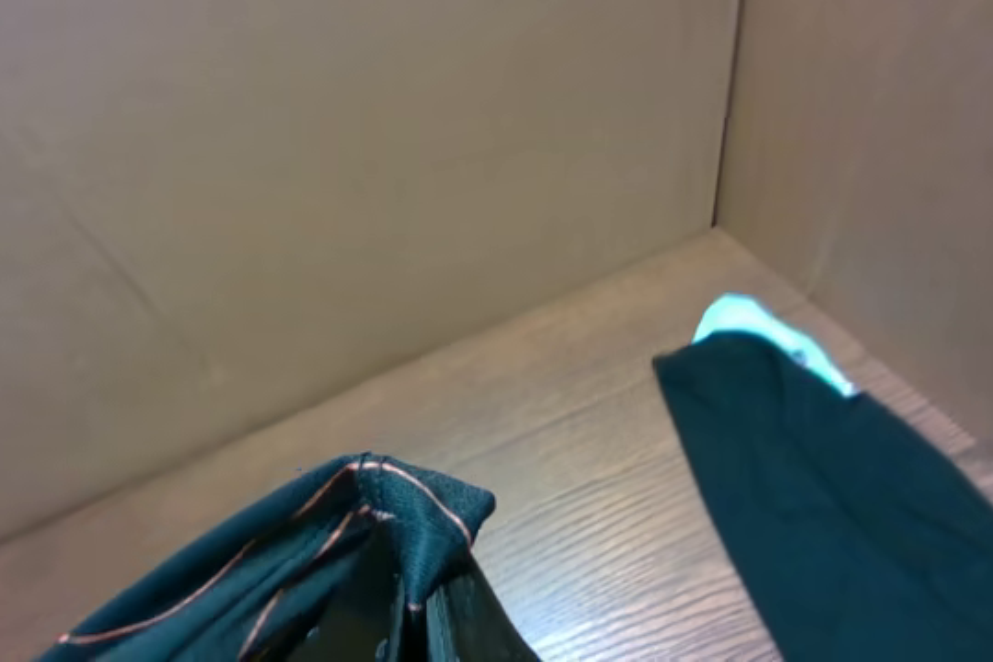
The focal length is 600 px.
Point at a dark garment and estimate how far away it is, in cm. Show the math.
Pixel: (863, 534)
Endpoints: (730, 556), (943, 456)
Span in pixels = √((943 − 730)² + (556 − 456)²) = 235 px
True span ≈ 20.6 cm
Depth = focal length × true span / span in pixels = 600 × 20.6 / 235 = 52.6 cm
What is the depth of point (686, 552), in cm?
56.3
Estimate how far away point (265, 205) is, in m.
0.565
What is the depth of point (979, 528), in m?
0.484
